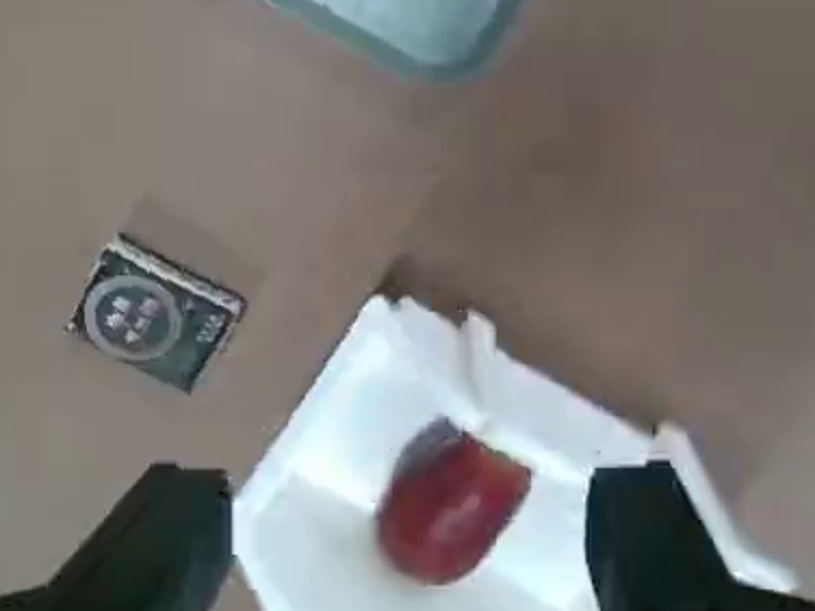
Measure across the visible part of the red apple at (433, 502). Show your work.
Physical span ≈ 6.4 cm
Edge pixels: (390, 478), (497, 539)
Span in pixels = √((497 − 390)² + (539 − 478)²) = 123 px
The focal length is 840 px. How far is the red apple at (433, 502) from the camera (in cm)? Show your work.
Distance from the camera = focal length × physical span / span in pixels = 840 × 6.4 / 123 = 43.7 cm
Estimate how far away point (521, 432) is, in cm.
36.4
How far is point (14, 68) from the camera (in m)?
0.410
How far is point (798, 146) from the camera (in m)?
0.440
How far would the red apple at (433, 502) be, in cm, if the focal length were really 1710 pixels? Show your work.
Distance from the camera = focal length × physical span / span in pixels = 1710 × 6.4 / 123 = 89.0 cm
